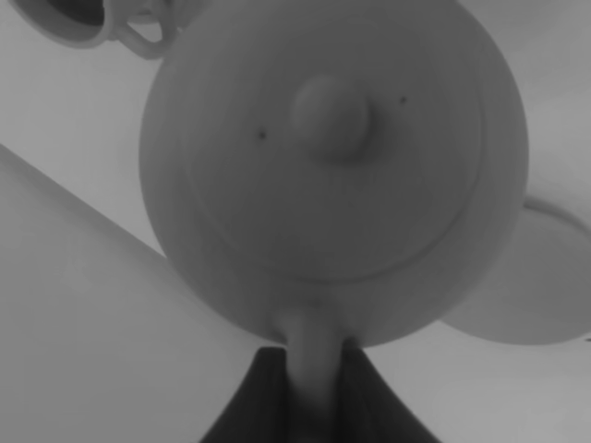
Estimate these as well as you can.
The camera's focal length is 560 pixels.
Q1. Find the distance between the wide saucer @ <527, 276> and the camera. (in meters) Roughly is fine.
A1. 0.27 meters

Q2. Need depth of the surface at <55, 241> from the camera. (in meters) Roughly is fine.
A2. 0.38 meters

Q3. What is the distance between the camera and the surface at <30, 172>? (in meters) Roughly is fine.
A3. 0.37 meters

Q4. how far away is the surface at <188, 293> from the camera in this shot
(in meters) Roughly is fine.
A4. 0.40 meters

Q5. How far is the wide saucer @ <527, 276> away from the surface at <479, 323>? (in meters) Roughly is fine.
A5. 0.04 meters

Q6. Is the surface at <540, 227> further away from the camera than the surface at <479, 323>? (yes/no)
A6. no

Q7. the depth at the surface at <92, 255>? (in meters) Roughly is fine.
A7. 0.38 meters

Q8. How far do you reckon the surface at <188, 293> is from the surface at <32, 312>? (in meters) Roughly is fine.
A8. 0.10 meters

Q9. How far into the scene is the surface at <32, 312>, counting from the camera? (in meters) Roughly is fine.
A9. 0.37 meters

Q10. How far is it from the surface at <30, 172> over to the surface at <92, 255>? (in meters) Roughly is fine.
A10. 0.07 meters

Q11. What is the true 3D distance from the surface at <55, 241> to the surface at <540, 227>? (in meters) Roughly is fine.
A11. 0.30 meters

